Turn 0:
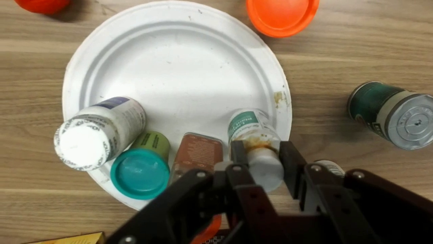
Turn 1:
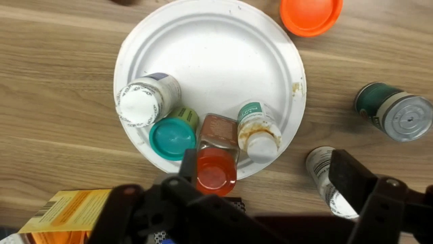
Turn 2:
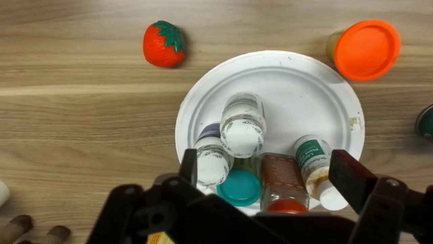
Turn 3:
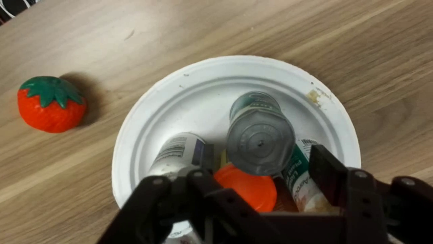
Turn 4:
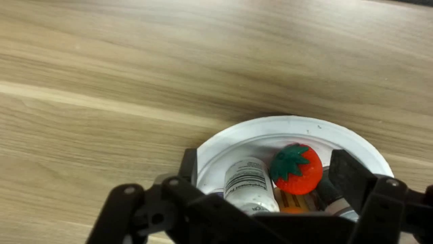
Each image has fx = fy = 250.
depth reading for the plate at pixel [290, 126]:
8.4 inches.
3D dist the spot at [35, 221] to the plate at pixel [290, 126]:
12.7 inches.
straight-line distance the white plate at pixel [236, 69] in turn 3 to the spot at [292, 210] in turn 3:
4.3 inches.
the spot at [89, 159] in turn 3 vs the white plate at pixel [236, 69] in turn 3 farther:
The spot at [89, 159] in turn 3.
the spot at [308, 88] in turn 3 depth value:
7.6 inches.
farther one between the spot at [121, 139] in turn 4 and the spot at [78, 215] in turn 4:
The spot at [78, 215] in turn 4.
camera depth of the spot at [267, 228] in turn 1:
3.1 inches.
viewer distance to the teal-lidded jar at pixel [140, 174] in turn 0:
8.6 inches.
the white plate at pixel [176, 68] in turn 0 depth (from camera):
9.4 inches.
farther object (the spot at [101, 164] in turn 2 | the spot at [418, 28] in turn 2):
The spot at [101, 164] in turn 2.
